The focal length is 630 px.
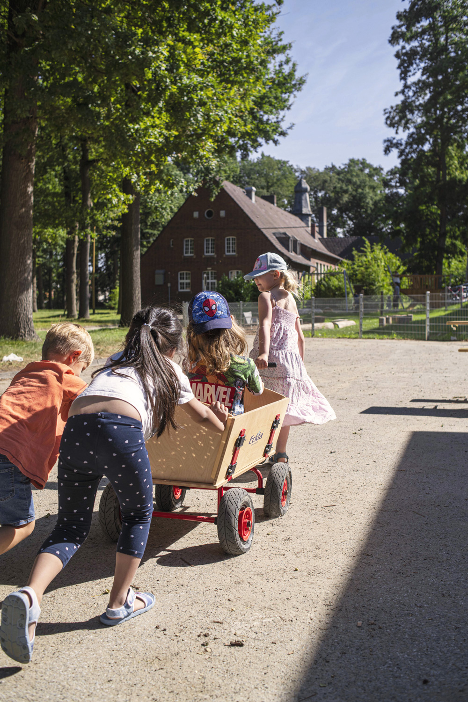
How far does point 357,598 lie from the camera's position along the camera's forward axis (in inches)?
121

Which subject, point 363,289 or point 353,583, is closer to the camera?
point 353,583

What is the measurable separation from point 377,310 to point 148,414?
22963 millimetres

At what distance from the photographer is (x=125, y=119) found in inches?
648

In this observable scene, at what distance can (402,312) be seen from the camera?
25234 mm

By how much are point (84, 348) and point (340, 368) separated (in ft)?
35.8

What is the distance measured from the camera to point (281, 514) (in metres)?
4.31

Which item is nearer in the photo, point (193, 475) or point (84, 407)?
point (84, 407)

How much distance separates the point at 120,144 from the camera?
52.9 feet

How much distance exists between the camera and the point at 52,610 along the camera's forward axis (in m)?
2.98

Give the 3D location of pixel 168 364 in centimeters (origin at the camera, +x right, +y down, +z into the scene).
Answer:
(-31, 6, 295)

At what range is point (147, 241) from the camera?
64.1 metres

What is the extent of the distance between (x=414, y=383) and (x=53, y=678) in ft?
31.1

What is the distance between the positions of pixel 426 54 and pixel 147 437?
44.2 metres

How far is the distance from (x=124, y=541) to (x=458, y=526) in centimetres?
231

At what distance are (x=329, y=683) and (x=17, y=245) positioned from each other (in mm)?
14340

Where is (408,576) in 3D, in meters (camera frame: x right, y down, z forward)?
(0.91, 1.18, 3.30)

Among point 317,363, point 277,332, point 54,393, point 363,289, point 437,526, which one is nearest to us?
point 54,393

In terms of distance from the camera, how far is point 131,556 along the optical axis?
2.72 m

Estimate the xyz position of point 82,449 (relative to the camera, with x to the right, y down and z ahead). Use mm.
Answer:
(-637, 415, 2656)

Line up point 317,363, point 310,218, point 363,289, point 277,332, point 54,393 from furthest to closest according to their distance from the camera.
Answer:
point 310,218 → point 363,289 → point 317,363 → point 277,332 → point 54,393

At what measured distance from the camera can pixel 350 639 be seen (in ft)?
8.78
